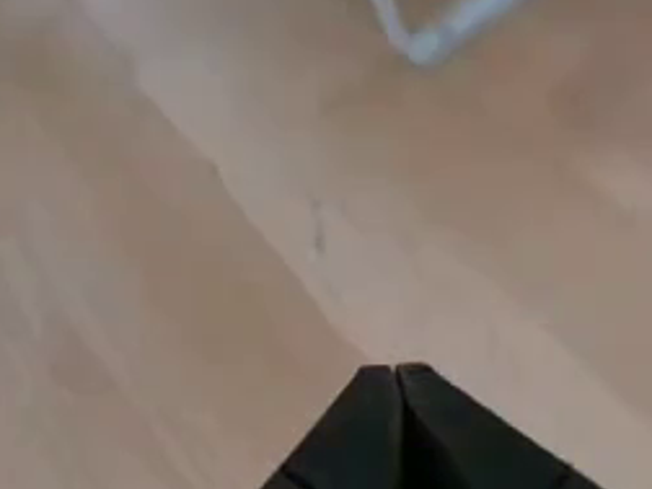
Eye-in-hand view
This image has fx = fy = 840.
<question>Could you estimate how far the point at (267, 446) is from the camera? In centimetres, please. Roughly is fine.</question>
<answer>about 26 centimetres</answer>
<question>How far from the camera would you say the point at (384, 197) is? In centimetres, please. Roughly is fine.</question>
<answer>about 30 centimetres</answer>
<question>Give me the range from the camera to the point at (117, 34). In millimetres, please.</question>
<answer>about 421 millimetres</answer>
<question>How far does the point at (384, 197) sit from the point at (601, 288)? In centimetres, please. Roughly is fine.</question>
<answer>about 8 centimetres</answer>
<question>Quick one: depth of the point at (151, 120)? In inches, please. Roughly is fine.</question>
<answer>about 15 inches</answer>
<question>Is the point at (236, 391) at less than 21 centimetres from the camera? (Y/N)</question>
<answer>N</answer>
